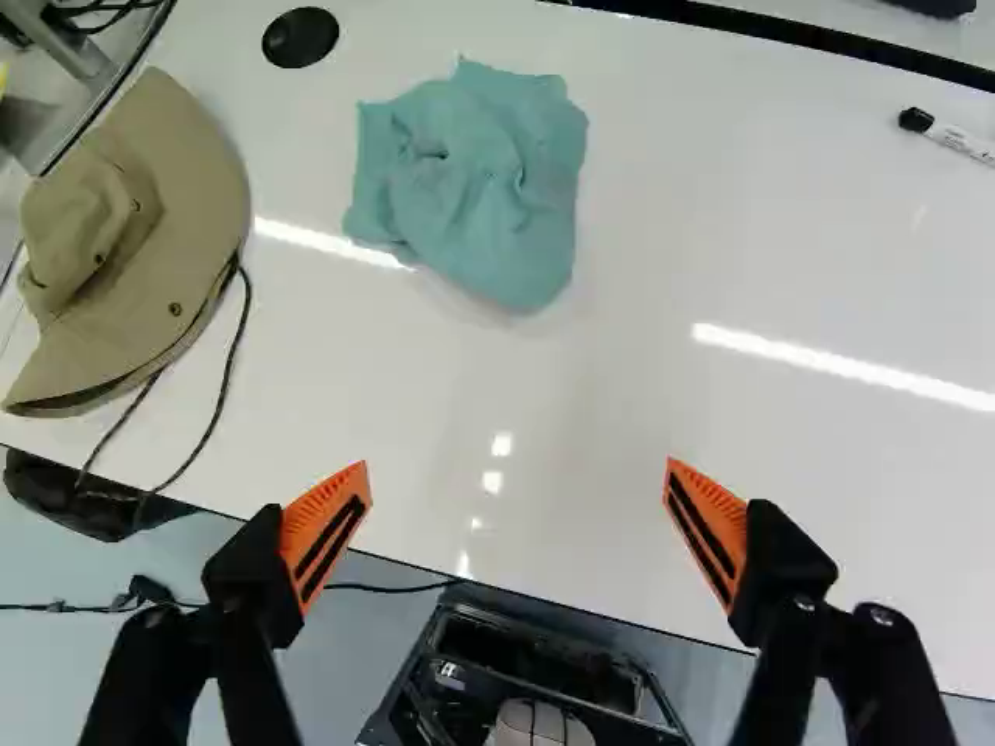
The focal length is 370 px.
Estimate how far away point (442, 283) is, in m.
0.35
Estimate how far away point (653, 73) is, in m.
0.38
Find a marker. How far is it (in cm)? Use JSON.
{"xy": [913, 120], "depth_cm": 35.4}
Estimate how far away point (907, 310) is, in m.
0.33
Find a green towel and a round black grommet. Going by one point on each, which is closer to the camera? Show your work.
Green towel: at (468, 163), depth: about 31.0 cm
Round black grommet: at (299, 39), depth: about 39.8 cm
Compare the depths: 31.0 < 39.8
Answer: green towel
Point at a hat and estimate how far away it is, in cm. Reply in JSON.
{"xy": [136, 224], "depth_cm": 32.7}
